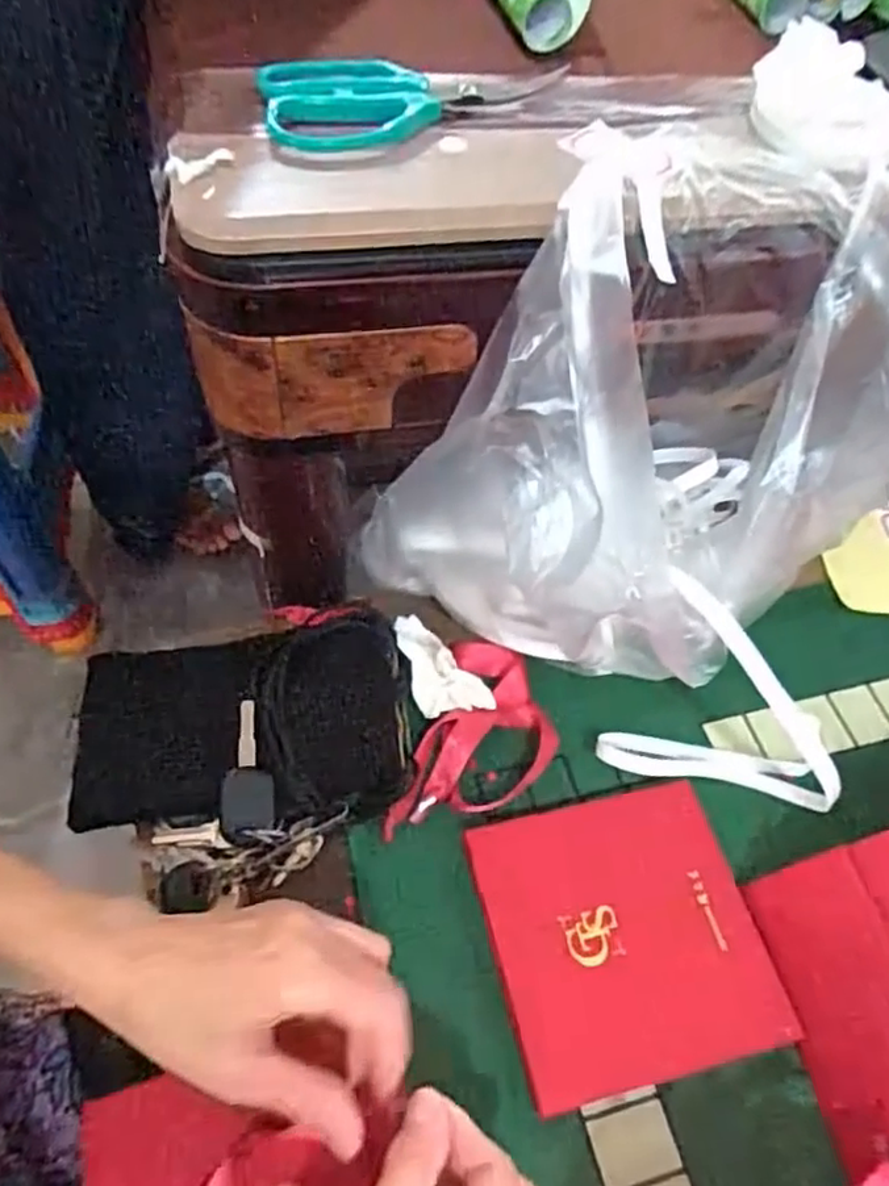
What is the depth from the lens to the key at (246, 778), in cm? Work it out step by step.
Edges: (248, 699), (247, 838)
Physical span parallel to the image plane ≈ 7.8 cm
Span in pixels = √((248 - 247)² + (838 - 699)²) = 139 px
Focal length ≈ 800 px
Distance from the camera = focal length × physical span / span in pixels = 800 × 7.8 / 139 = 44.9 cm
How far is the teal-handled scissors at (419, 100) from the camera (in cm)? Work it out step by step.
Edges: (254, 76), (563, 76)
Physical span parallel to the image plane ≈ 15.3 cm
Span in pixels = 563 - 254 = 309 px
Distance from the camera = focal length × physical span / span in pixels = 800 × 15.3 / 309 = 39.6 cm
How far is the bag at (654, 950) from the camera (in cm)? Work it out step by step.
Edges: (587, 802), (673, 1081)
Physical span parallel to the image plane ≈ 15.8 cm
Span in pixels = √((673 - 587)² + (1081 - 802)²) = 292 px
Distance from the camera = focal length × physical span / span in pixels = 800 × 15.8 / 292 = 43.3 cm
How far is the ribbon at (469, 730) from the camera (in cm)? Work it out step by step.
Edges: (467, 641), (387, 841)
Physical span parallel to the image plane ≈ 13.1 cm
Span in pixels = √((467 - 387)² + (841 - 641)²) = 215 px
Distance from the camera = focal length × physical span / span in pixels = 800 × 13.1 / 215 = 48.7 cm
